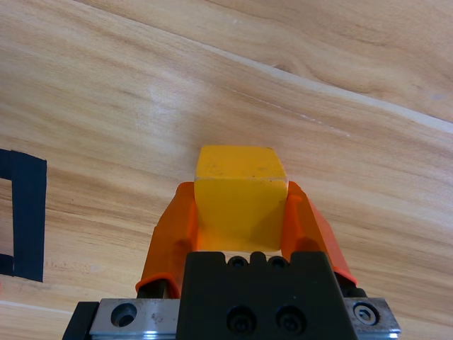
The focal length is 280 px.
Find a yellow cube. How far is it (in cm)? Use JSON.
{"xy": [241, 180], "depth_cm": 11.9}
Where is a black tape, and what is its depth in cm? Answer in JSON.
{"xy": [25, 170], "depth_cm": 16.6}
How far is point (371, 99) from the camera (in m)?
0.152
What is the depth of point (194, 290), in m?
0.072
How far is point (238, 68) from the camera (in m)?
0.144
